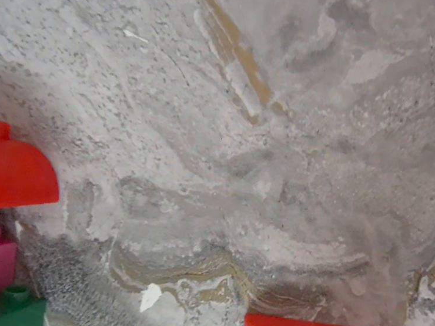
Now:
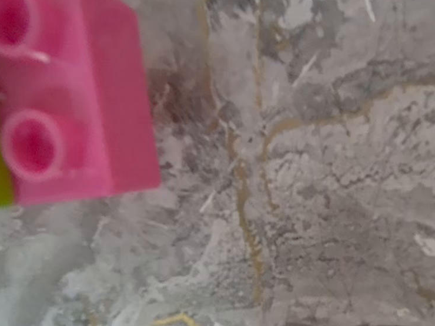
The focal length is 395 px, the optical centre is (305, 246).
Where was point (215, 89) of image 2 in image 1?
out of view
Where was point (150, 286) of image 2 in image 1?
out of view
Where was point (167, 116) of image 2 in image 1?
out of view
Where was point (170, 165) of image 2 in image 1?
out of view
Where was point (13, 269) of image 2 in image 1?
out of view
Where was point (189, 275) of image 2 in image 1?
out of view
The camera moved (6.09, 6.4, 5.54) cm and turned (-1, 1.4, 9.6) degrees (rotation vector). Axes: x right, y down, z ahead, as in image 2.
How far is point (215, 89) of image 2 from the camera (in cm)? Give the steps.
Match in image 1: out of view, so can't triangulate
Depth ~ 9.7 cm
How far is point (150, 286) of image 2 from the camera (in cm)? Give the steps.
Match in image 1: out of view, so can't triangulate
Depth ~ 10.7 cm
